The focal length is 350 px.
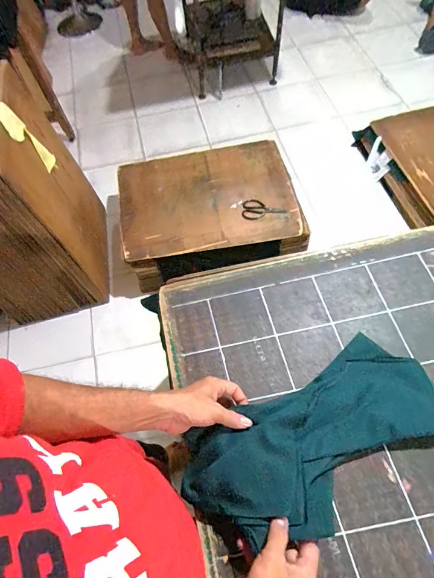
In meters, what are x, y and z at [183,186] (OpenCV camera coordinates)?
(-0.165, -0.481, 1.718)

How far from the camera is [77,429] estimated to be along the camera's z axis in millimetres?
405

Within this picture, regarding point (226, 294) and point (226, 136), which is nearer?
point (226, 294)

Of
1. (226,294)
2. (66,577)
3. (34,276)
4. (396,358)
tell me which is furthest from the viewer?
(34,276)

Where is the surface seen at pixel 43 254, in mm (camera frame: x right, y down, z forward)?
(-710, -140, 1393)

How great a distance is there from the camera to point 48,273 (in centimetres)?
148.3

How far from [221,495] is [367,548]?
0.201 metres

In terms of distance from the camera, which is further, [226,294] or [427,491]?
[226,294]

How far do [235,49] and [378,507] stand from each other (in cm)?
263.9

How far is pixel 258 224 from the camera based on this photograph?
158.7 cm

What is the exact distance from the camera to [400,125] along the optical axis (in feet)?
6.469

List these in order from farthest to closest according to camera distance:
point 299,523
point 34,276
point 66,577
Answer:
1. point 34,276
2. point 299,523
3. point 66,577

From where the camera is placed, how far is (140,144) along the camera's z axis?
2.311 metres

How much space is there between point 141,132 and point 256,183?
3.481ft

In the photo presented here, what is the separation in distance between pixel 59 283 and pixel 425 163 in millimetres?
1856

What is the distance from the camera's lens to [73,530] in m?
0.244

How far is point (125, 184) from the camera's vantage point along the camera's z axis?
1696 millimetres

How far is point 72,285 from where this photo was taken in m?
1.577

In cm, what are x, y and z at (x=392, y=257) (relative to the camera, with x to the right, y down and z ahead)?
(32.3, -5.5, 69.7)

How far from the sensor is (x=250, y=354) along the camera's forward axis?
60.8cm

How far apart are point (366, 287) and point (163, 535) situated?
527mm

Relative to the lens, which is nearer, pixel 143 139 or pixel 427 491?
pixel 427 491

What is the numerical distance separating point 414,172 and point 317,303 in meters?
1.607
